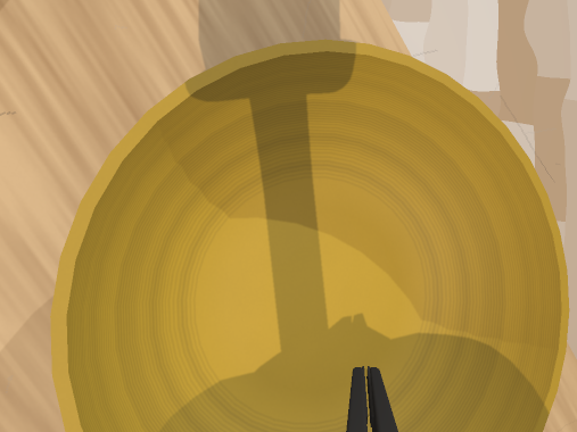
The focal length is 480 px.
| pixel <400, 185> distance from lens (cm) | 15.6 |
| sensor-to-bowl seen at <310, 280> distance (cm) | 15.0 |
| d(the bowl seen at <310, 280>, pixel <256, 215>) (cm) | 2.6 |
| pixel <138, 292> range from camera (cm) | 12.6 |
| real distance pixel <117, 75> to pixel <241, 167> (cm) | 4.3 |
